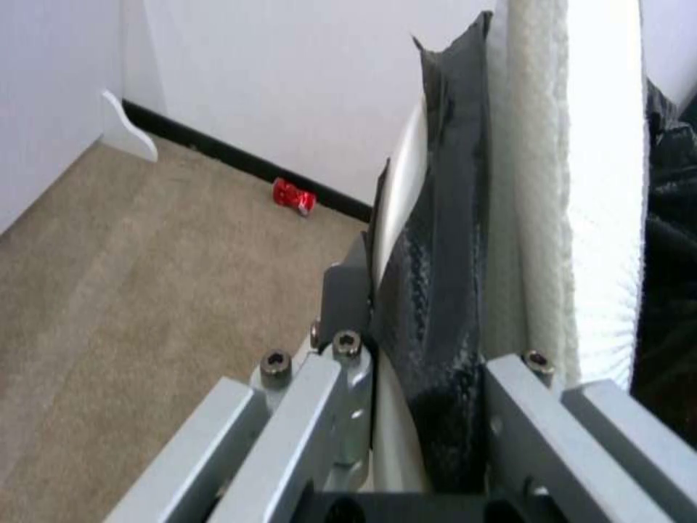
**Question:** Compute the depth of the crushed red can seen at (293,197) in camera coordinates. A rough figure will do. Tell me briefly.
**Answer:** That's 1106 mm.

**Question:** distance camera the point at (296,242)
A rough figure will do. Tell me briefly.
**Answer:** Its depth is about 1035 mm.

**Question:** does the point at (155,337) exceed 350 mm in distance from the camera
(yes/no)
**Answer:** Yes.

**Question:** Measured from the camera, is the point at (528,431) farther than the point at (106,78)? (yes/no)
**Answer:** No.

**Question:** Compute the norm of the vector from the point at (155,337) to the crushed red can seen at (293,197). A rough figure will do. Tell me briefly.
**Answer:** About 521 mm.

